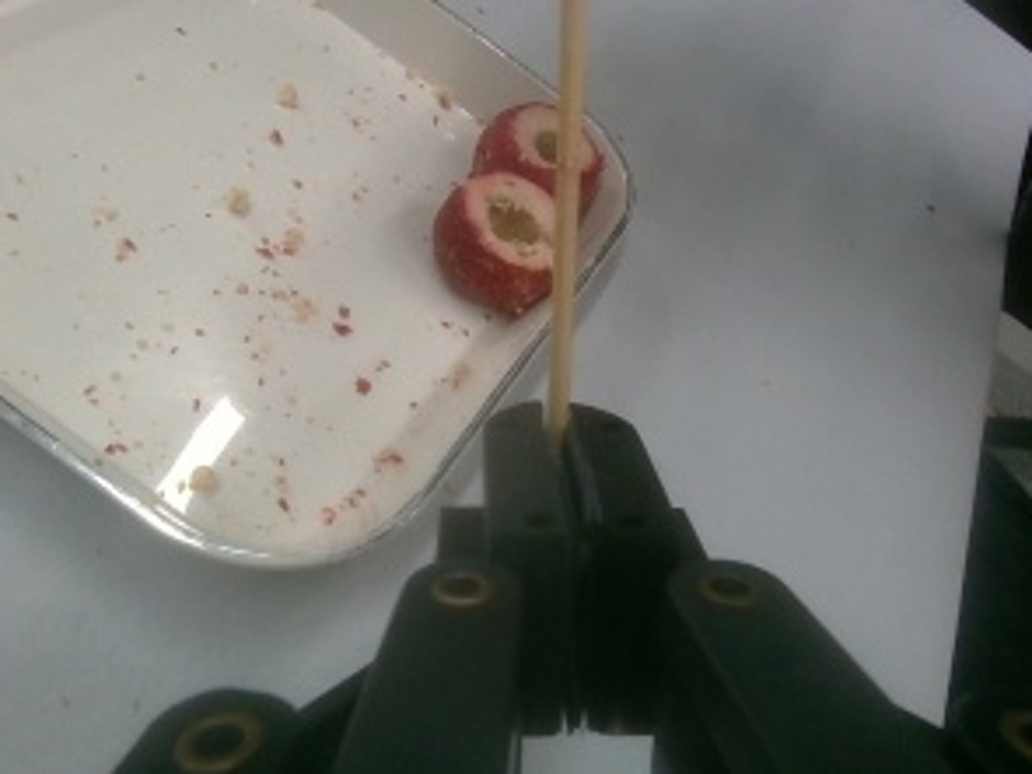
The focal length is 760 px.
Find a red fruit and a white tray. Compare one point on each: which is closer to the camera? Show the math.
Red fruit: at (498, 215), depth: about 16.5 cm
White tray: at (183, 334), depth: about 14.4 cm
Compare the depths: 14.4 < 16.5
Answer: white tray
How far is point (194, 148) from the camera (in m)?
0.17
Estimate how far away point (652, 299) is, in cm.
20.1
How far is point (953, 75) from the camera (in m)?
0.35
